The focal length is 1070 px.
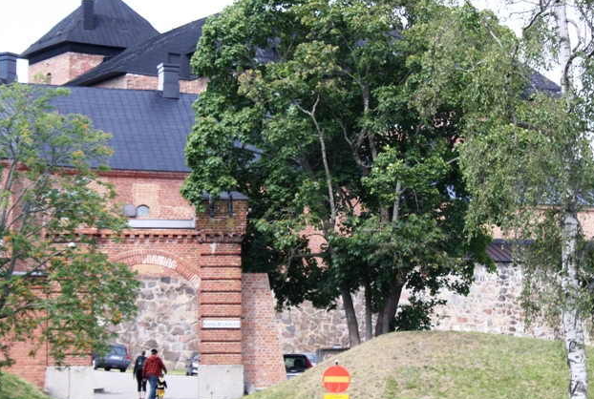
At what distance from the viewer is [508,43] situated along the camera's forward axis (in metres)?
19.6

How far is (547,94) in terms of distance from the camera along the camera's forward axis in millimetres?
18803

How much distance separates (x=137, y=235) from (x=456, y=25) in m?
11.6

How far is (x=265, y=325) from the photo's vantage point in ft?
93.8

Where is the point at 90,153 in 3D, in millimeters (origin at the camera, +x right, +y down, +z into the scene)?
(-4143, -929, 21431)

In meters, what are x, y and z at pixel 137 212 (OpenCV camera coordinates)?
(-5.80, 0.47, 39.00)

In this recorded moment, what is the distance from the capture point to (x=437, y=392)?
77.1 ft

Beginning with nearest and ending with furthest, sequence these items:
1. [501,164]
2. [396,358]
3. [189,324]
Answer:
1. [501,164]
2. [396,358]
3. [189,324]

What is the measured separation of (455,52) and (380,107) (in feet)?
22.8

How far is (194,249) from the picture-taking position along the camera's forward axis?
2856cm

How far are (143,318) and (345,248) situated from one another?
16.7 metres

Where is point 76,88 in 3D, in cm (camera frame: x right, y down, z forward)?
(-870, -440, 4224)

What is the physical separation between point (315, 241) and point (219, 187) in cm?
1336

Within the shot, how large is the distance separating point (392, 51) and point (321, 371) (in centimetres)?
853

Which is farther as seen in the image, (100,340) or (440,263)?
(440,263)

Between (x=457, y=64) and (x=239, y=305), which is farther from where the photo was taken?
(x=239, y=305)

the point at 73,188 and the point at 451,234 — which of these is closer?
the point at 73,188

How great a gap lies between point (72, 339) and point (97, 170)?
153 inches

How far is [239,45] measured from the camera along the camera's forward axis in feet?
94.4

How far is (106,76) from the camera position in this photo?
5662 cm

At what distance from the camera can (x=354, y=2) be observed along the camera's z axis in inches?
1108

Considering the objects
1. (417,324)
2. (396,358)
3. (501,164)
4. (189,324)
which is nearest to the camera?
(501,164)

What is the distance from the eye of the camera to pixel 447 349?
1013 inches
